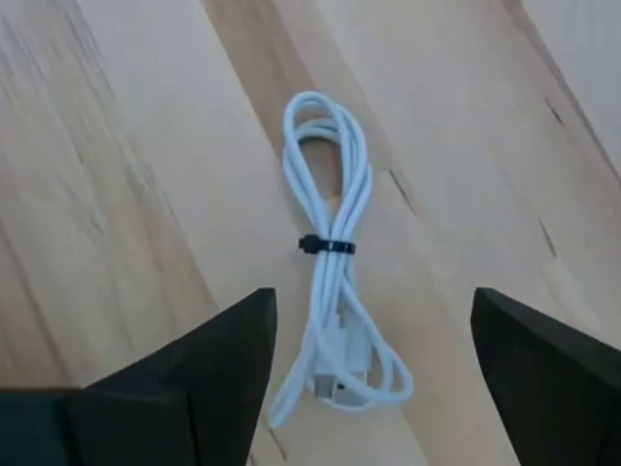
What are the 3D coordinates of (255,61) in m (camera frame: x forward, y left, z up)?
(0.177, 0.023, 0.072)

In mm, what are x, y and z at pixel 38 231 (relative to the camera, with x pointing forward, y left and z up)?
(160, 100, 1)

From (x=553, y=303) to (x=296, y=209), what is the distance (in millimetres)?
113

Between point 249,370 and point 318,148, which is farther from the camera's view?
point 318,148

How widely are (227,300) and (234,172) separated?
0.165 ft

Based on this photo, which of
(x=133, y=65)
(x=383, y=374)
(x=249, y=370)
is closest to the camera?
(x=249, y=370)

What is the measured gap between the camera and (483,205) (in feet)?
0.565

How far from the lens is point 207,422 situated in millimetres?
63

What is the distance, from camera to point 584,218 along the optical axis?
0.572 ft

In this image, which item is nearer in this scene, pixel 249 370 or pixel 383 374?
pixel 249 370

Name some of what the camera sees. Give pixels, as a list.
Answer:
- black tie (327, 246)
- white USB-C cable (334, 271)

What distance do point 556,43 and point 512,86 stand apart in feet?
0.110

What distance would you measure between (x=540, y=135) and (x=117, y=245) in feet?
0.598

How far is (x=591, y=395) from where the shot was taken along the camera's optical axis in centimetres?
6.1

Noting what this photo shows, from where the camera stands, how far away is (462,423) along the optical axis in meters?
0.157

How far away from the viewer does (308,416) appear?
6.07 inches

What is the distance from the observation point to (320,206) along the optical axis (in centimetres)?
15.4

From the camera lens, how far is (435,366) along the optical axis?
16.0 centimetres
